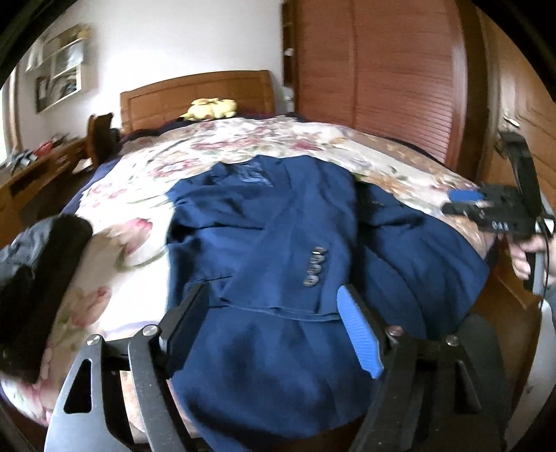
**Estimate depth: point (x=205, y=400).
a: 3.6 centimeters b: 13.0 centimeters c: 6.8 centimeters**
b

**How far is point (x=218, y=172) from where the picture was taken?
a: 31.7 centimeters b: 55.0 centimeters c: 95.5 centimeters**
b

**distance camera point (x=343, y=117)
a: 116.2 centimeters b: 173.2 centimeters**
a

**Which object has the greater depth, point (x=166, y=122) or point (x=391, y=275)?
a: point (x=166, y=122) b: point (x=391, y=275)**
a

